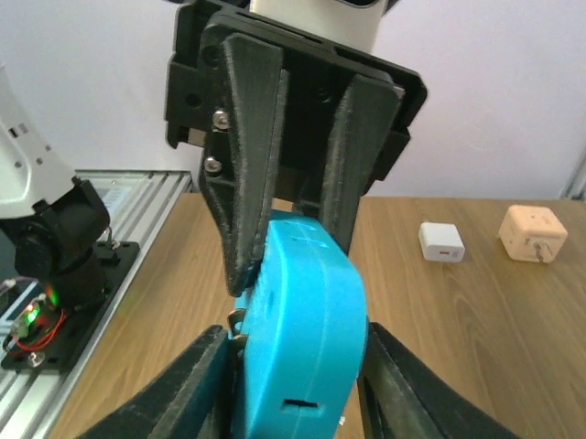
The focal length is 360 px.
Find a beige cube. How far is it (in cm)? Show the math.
Position in the image: (532, 233)
Endpoints: (530, 261), (535, 205)
Apparent size = sqrt((535 - 530)**2 + (261 - 205)**2) = 56 px
Actual size ~ 7.6 cm
Depth = focal length * actual size / apparent size = 360 * 7.6 / 56 = 48.9 cm
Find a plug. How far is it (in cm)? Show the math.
Position in the image: (442, 246)
Endpoints: (420, 242), (461, 242)
Apparent size = 461 - 420 = 41 px
Actual size ~ 5.2 cm
Depth = focal length * actual size / apparent size = 360 * 5.2 / 41 = 45.7 cm
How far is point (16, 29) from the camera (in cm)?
55.4
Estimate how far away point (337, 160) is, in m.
0.110
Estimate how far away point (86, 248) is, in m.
0.366
